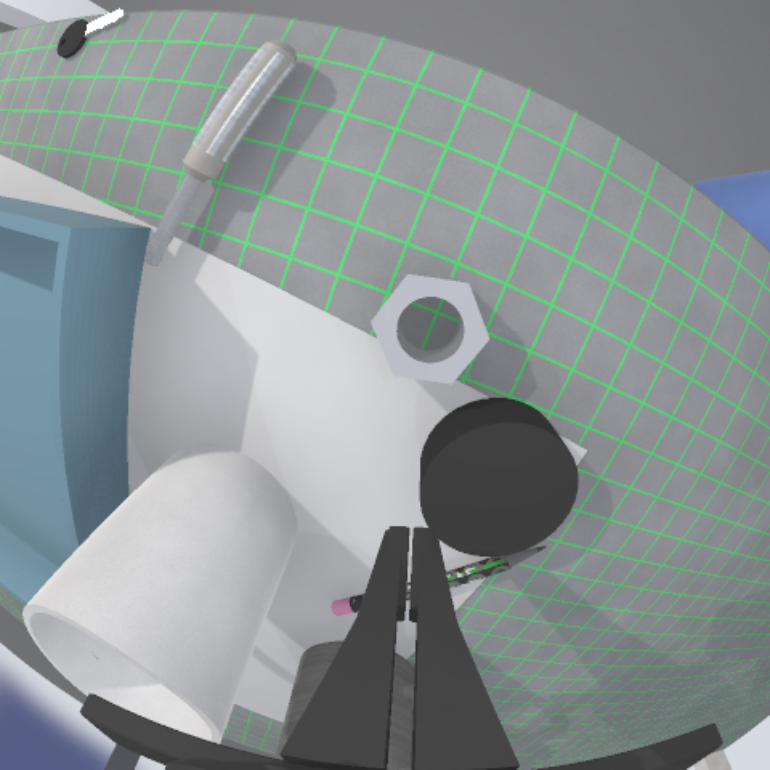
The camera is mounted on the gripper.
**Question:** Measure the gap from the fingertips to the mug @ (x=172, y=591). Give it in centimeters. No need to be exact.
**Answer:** Approx. 7 cm

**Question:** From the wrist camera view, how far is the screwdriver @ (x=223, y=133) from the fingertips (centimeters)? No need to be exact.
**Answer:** Approx. 14 cm

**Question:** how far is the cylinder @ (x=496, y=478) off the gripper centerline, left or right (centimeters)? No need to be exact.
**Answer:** 3 cm right

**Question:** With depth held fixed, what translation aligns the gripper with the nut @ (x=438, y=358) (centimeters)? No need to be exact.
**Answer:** 1 cm right / 5 cm up

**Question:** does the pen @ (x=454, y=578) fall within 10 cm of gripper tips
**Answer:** Yep

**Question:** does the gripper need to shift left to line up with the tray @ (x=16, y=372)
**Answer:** Yep

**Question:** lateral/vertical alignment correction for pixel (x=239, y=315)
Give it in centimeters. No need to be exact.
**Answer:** 6 cm left / 6 cm up

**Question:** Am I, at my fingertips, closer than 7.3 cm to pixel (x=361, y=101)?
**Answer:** Nope

